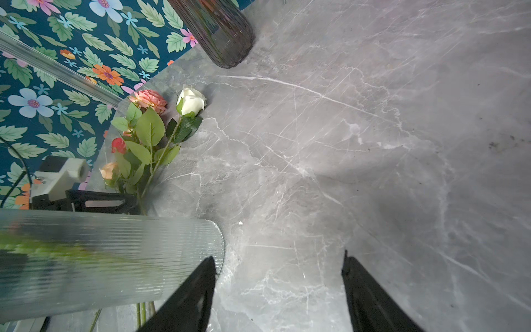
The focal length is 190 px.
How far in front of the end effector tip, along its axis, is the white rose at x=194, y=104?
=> 304 millimetres
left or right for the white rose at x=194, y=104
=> left
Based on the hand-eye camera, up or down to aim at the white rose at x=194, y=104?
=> up
